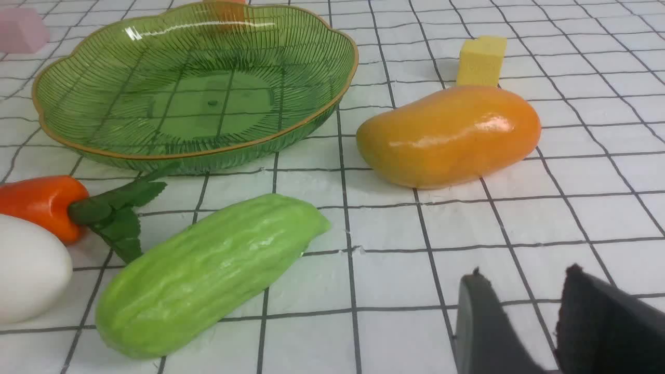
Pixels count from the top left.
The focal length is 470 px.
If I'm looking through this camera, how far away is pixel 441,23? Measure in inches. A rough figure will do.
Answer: 20 inches
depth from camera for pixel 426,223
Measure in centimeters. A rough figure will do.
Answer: 29 centimeters
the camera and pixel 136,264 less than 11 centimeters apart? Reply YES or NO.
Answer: NO
